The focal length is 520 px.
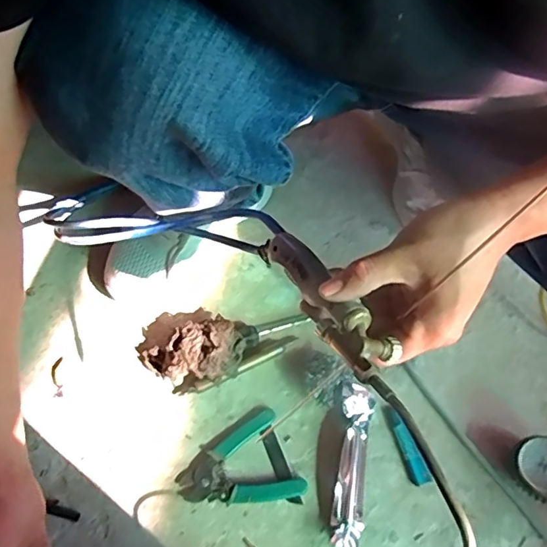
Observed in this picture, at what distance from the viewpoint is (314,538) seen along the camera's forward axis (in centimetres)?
57.7

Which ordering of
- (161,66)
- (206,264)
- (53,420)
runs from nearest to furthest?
(161,66) < (53,420) < (206,264)

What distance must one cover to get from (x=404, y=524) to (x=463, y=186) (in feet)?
1.266

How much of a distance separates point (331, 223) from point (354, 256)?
0.181 feet

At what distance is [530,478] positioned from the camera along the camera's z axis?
1.955 feet

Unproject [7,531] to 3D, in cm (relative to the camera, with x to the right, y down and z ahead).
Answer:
(-21.0, 20.3, 39.7)

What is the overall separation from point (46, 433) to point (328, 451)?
1.060 ft

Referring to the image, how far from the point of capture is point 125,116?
0.237 m

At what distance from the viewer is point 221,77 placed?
240 mm

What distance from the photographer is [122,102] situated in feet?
0.754

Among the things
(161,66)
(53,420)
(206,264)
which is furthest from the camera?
(206,264)

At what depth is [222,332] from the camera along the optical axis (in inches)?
24.03

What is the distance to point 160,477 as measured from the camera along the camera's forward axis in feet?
1.906

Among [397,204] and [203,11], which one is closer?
[203,11]

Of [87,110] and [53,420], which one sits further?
[53,420]

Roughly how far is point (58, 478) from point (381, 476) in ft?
1.186

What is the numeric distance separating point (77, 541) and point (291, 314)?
1.163ft

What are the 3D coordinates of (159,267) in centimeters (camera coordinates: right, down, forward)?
(-13.9, -0.8, 61.9)

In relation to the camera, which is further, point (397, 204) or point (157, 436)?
point (397, 204)

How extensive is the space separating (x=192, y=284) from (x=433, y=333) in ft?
1.244

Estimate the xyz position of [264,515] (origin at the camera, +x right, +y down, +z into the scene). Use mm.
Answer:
(-12, 261, 580)

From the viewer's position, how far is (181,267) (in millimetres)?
670

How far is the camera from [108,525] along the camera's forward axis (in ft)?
1.819
